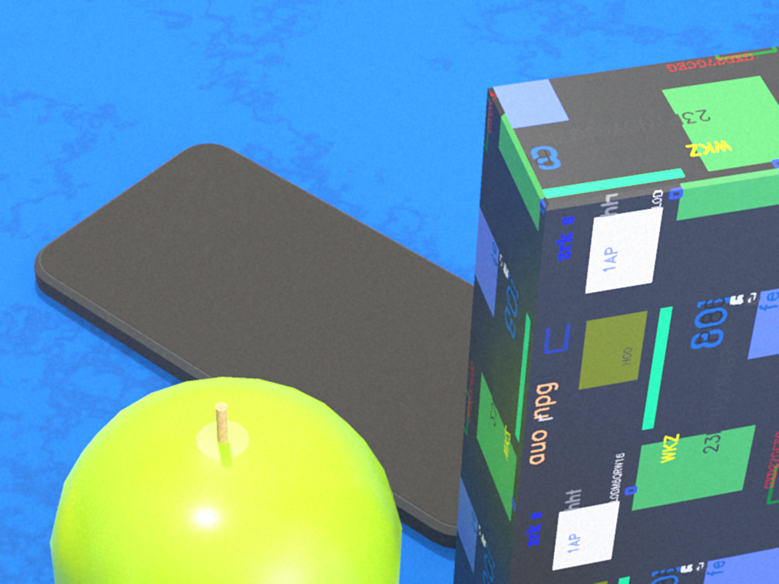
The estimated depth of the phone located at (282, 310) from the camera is 58.0 cm.
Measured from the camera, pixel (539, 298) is 39.6 cm away.
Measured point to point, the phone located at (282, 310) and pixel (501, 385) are 15.7 cm apart.
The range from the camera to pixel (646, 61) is 68.1 cm.
